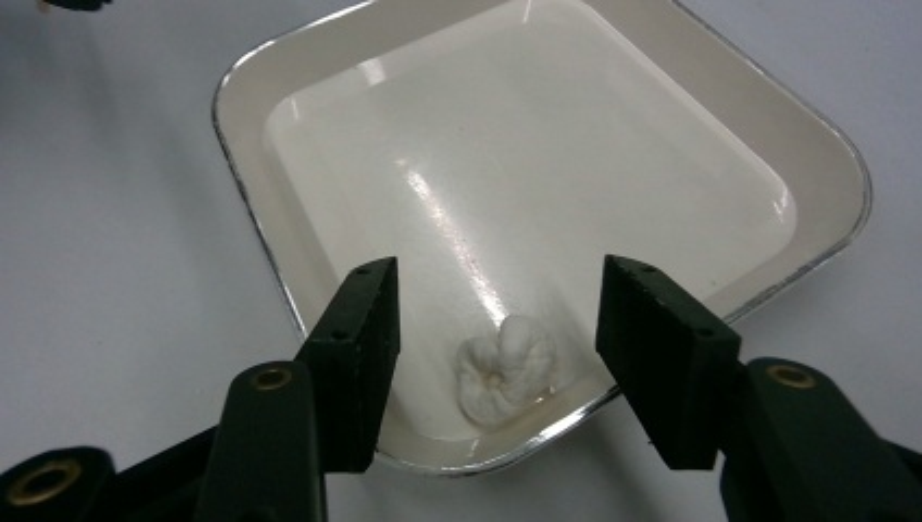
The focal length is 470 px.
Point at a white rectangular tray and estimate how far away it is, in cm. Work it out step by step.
Pixel: (494, 140)
Opposite edges: (294, 314), (721, 41)
Span in pixels = √((721 − 294)² + (314 − 41)²) = 507 px
True span ≈ 15.0 cm
Distance = focal length × true span ÷ span in pixels = 470 × 15.0 ÷ 507 = 13.9 cm
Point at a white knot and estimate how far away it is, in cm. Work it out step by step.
Pixel: (507, 373)
Opposite edges: (459, 395), (554, 341)
Span in pixels = √((554 − 459)² + (395 − 341)²) = 109 px
True span ≈ 2.7 cm
Distance = focal length × true span ÷ span in pixels = 470 × 2.7 ÷ 109 = 11.6 cm
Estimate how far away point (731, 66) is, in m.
0.143
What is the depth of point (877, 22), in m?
0.172
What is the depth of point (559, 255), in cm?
13.3
